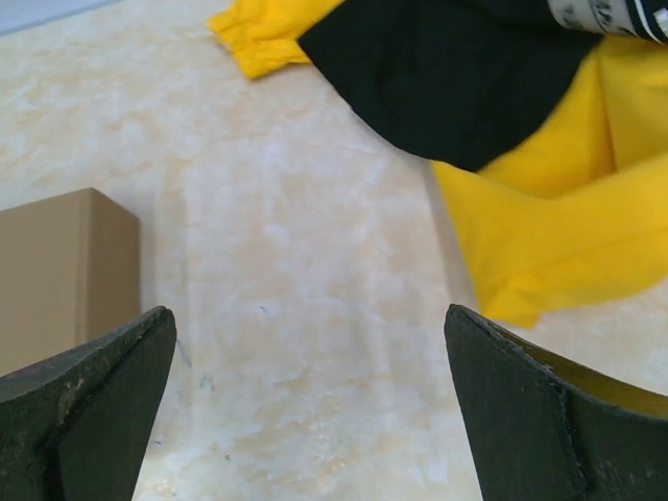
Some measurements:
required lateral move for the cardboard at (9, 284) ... left
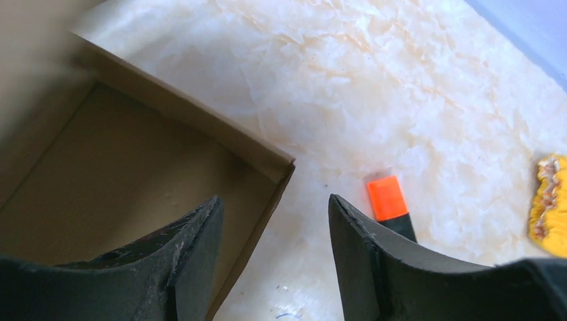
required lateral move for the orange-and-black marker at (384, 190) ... right
